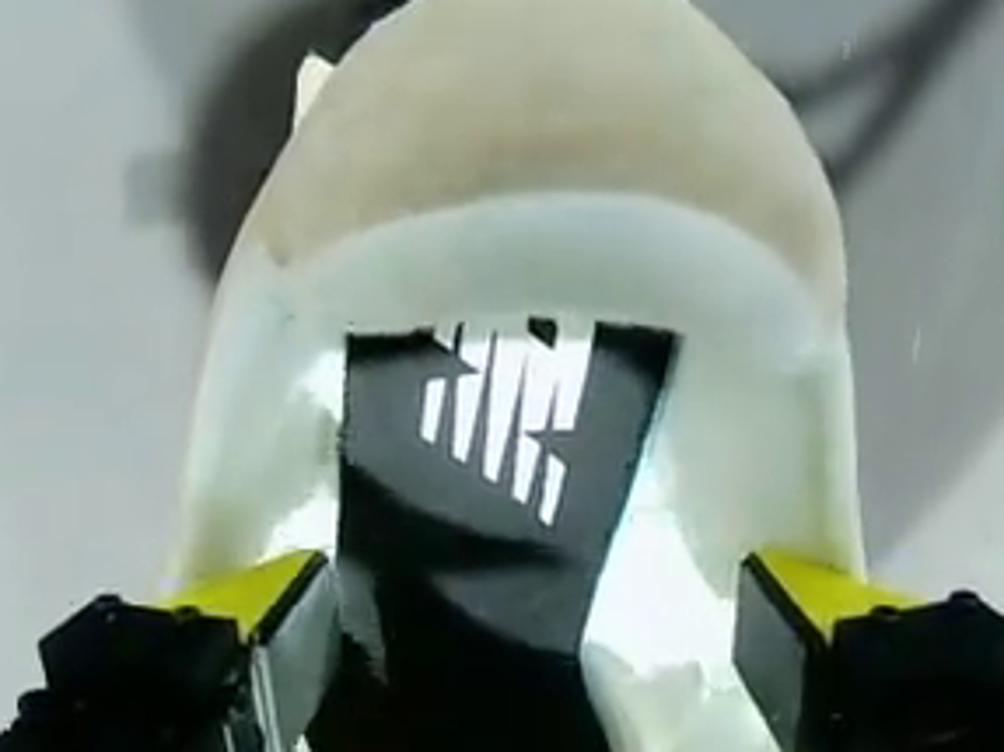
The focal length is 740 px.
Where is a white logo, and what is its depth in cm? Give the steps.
Location: (515, 393)
Edge pixels: (423, 395), (570, 427)
Apparent span = √((570 − 423)² + (427 − 395)²) = 150 px
Actual span ≈ 2.7 cm
Distance from the camera = focal length × actual span / apparent span = 740 × 2.7 / 150 = 13.3 cm
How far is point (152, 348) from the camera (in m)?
0.167
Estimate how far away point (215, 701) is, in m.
0.064
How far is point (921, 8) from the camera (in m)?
0.158
